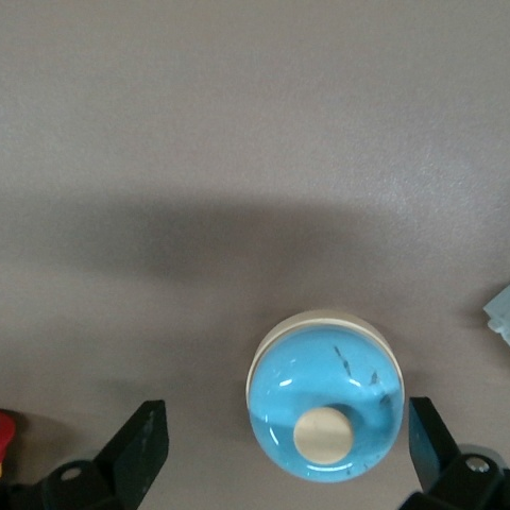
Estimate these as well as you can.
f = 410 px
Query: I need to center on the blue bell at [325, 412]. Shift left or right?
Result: right
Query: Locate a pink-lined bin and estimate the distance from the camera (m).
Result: no pink-lined bin in view
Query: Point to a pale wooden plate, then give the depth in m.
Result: pale wooden plate not found
